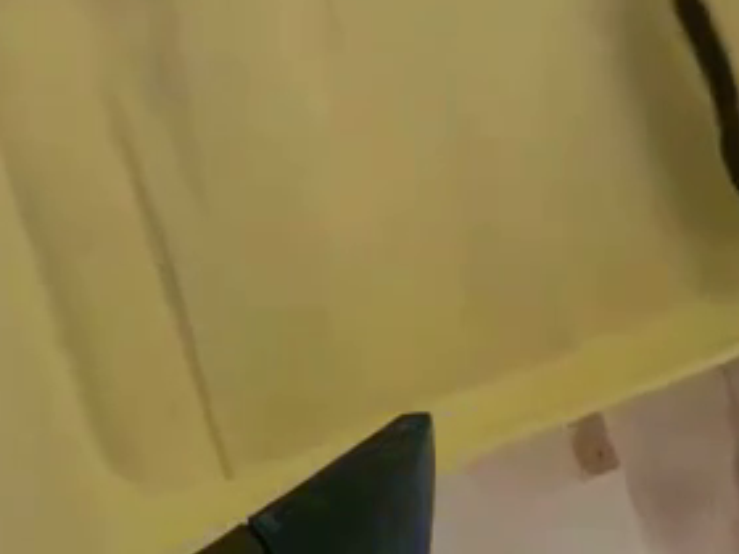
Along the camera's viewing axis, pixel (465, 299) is 204 millimeters out.
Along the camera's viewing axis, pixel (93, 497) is 210 millimeters out.
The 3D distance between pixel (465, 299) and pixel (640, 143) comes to 57 millimeters.
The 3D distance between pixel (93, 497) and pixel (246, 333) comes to 51 millimeters.
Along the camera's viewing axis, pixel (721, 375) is 195 millimeters out.
